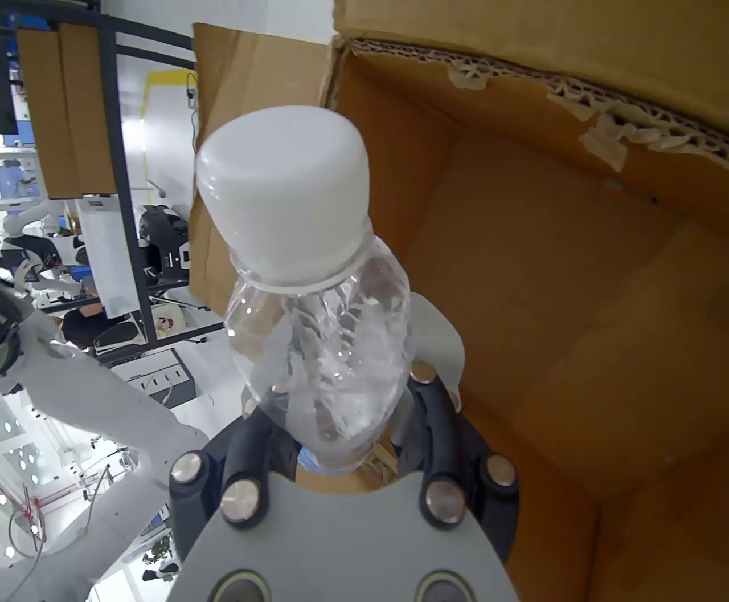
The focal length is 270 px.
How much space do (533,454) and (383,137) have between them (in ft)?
1.000

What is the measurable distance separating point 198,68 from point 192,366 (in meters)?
3.577

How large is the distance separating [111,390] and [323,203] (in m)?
0.497

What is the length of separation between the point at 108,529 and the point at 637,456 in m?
0.658

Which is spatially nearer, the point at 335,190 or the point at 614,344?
the point at 335,190

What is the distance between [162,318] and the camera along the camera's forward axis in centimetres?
243.0

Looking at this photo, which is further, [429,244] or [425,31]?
[429,244]

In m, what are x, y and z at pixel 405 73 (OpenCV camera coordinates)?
(0.024, -0.104, 0.118)

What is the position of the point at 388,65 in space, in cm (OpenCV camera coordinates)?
(1.7, -10.6, 11.6)

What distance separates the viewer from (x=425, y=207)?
10.53 inches

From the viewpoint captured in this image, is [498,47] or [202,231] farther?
[202,231]

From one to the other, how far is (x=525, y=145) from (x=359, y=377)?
9.03 inches

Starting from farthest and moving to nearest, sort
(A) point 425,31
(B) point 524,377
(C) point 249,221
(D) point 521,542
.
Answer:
(B) point 524,377, (D) point 521,542, (A) point 425,31, (C) point 249,221

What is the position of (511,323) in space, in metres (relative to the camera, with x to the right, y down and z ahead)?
(0.147, 0.021, 0.246)

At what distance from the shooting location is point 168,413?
479 mm

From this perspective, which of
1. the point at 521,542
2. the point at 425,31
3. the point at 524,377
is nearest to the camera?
the point at 425,31

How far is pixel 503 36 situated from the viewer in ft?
0.236

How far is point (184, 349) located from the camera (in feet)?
10.559

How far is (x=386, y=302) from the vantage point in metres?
0.084

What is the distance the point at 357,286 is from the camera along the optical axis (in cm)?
7.9

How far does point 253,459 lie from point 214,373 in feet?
10.155

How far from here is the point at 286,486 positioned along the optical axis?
0.061 meters

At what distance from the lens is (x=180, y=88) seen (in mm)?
1768
